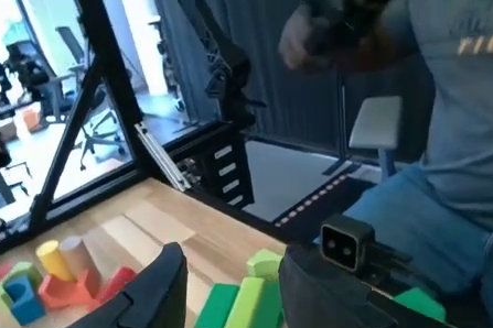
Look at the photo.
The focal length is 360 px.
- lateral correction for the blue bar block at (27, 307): left
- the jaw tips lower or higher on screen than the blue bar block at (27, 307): higher
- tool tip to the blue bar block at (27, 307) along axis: 24.9cm
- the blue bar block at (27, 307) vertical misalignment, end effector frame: down: 20.2cm
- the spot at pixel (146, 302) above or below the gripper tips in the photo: below
